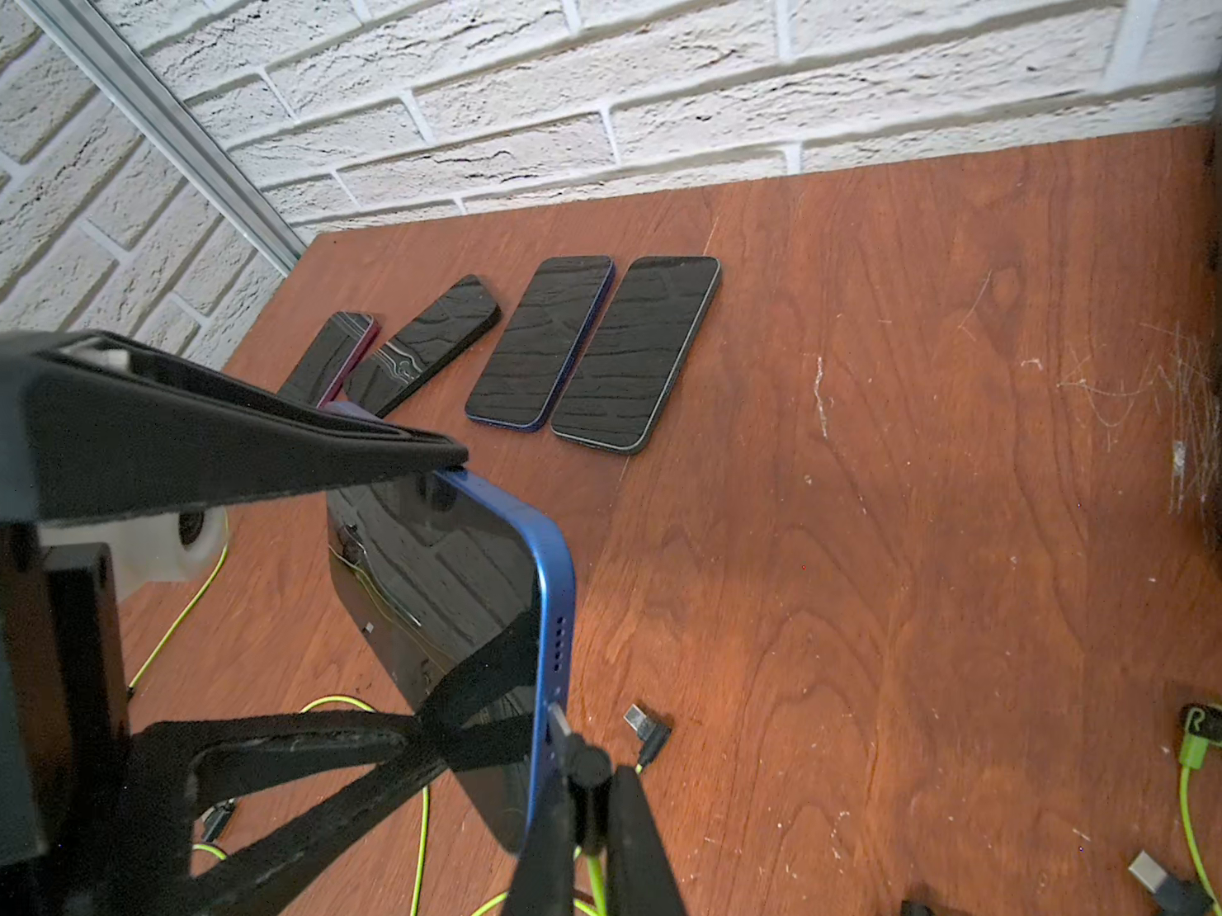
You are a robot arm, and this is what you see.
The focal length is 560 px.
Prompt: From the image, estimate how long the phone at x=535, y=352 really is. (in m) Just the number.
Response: 0.147

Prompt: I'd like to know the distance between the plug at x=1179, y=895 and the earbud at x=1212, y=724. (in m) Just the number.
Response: 0.050

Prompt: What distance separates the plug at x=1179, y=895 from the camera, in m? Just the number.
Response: 0.166

